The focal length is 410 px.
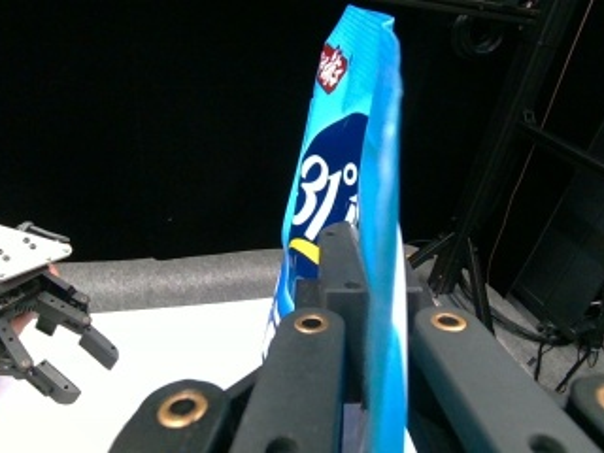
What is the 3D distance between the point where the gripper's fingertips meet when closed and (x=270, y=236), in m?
1.332

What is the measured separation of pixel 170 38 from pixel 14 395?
2.758 feet

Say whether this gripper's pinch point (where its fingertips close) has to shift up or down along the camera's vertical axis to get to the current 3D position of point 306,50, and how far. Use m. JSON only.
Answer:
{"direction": "up", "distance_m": 0.480}

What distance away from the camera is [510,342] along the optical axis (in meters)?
1.502

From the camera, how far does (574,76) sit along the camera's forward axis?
111.3cm

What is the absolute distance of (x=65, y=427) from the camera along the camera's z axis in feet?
1.308

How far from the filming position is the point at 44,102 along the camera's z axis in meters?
0.999

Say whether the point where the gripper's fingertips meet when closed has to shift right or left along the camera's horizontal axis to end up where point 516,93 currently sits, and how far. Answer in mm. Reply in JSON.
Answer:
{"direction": "right", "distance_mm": 629}

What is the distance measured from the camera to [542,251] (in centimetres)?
146.4

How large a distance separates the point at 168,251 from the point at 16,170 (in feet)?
1.540

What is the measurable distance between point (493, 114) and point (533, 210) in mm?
358

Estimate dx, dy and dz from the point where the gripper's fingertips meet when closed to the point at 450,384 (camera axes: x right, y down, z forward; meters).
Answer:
(0.008, 0.014, -0.055)

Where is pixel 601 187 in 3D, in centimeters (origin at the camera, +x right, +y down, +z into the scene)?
(95.1, -12.3, 125.7)

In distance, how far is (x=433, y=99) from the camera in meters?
1.283

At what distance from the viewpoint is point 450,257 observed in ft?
4.993

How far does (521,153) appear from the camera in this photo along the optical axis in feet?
4.281

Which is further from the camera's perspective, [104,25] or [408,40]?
[408,40]

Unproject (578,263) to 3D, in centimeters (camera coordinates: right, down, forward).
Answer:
(96.1, 12.8, 137.8)

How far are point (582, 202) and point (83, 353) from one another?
1462 mm

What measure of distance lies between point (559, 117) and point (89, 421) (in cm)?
134.1

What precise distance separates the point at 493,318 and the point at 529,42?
989mm

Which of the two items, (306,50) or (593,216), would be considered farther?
(593,216)

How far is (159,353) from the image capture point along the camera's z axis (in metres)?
0.481

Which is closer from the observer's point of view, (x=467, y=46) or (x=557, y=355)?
(x=467, y=46)

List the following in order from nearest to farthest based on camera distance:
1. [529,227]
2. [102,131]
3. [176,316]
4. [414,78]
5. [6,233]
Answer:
[6,233], [176,316], [102,131], [414,78], [529,227]

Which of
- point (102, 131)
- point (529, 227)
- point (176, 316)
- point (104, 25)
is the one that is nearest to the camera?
point (176, 316)

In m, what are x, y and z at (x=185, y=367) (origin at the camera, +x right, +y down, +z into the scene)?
(-0.132, 0.161, 0.472)
